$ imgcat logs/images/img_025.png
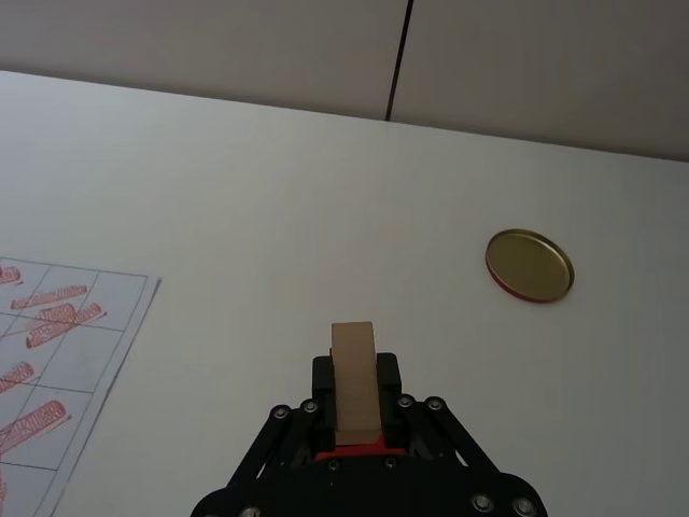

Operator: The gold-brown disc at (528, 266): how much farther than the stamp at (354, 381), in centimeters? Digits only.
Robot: 13.9
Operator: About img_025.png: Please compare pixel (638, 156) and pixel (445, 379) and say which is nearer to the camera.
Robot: pixel (445, 379)
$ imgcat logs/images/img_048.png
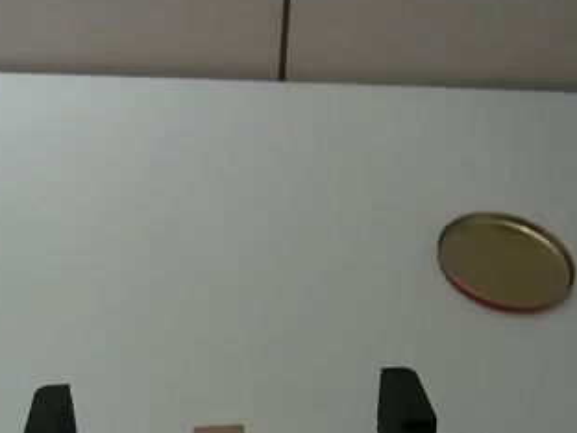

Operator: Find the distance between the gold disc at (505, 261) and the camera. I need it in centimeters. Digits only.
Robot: 36.1
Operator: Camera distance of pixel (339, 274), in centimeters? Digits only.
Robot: 35.4
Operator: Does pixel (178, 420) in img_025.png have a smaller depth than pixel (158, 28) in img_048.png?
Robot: yes
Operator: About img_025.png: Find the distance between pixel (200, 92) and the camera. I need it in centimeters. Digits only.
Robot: 38.9
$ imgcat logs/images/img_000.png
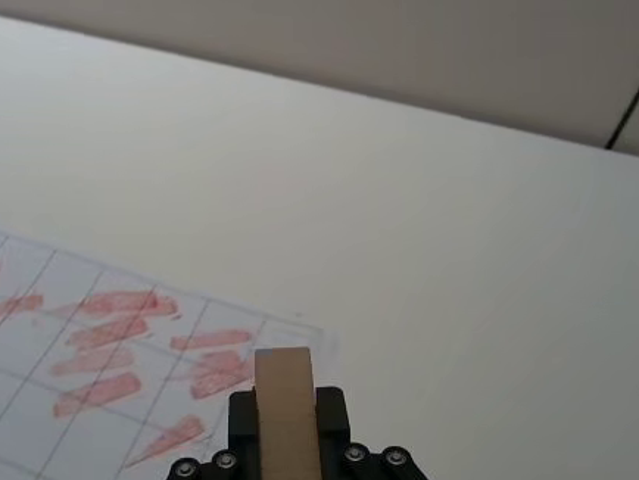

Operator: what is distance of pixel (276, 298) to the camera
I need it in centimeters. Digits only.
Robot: 32.4
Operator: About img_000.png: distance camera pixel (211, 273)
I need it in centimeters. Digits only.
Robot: 33.2
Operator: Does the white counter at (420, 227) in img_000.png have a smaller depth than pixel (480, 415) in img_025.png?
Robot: no
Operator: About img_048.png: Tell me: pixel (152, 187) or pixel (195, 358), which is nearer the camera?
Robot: pixel (195, 358)
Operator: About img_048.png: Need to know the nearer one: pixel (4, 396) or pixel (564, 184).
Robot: pixel (4, 396)
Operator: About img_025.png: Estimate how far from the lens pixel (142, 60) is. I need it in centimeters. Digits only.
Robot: 37.1
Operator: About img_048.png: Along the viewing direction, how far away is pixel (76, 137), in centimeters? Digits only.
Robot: 41.0
